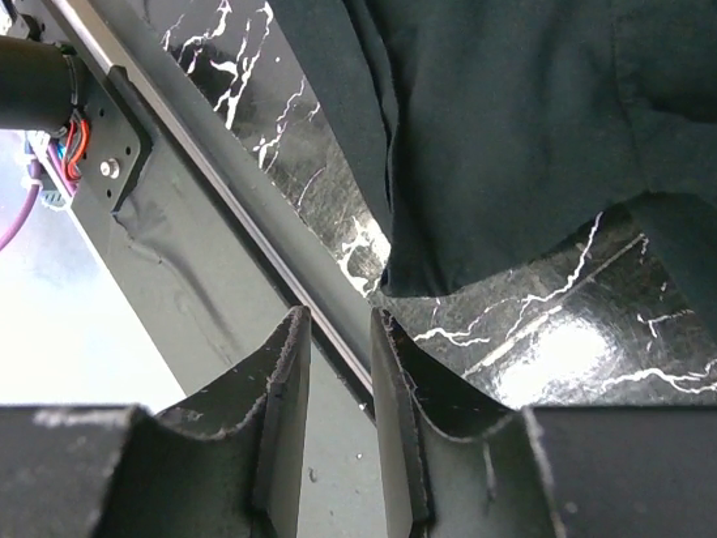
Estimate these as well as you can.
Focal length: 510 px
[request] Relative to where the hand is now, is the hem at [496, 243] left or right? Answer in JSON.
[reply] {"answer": "right"}
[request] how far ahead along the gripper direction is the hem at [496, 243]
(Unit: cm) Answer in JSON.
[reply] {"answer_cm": 5.8}
